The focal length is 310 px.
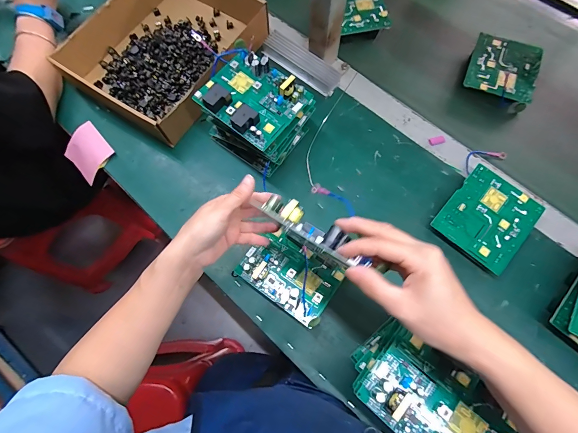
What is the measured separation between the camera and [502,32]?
0.665 metres

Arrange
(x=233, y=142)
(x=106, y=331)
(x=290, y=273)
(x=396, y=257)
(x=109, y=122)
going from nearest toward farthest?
(x=396, y=257)
(x=106, y=331)
(x=290, y=273)
(x=233, y=142)
(x=109, y=122)

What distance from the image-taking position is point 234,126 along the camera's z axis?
42.4 centimetres

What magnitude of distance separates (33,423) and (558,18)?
3.190ft

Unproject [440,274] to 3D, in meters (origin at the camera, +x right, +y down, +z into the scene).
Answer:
(0.103, 0.039, 0.213)

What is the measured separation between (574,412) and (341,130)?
44.6 centimetres

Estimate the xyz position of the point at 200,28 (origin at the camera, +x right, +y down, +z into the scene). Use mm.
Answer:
(-172, -366, 608)

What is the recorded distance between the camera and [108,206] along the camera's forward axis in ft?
3.933

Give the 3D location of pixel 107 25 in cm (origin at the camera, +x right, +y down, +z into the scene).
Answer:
(-33.0, -34.8, 57.0)

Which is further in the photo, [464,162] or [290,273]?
[464,162]

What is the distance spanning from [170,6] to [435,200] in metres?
0.636

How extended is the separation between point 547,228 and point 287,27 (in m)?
0.575

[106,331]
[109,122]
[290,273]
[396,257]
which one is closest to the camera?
[396,257]

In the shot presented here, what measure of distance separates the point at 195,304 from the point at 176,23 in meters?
0.872

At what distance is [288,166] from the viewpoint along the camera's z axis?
0.521 meters

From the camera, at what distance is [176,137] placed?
53.6 centimetres

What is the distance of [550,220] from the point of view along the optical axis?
0.484 meters

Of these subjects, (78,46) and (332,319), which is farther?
(78,46)

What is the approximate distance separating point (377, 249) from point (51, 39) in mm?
709

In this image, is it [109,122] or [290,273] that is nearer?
[290,273]

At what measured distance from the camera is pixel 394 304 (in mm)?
228

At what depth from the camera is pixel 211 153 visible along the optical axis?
1.752ft

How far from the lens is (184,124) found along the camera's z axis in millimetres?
534
